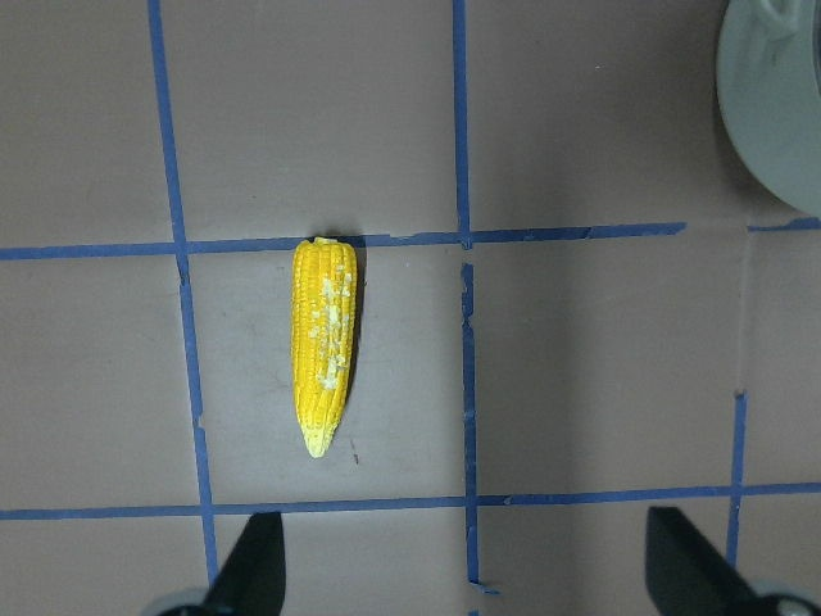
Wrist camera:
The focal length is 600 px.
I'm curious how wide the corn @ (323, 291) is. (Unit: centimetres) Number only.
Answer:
5
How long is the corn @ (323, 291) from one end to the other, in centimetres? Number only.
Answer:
18
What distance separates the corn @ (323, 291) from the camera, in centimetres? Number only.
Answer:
46
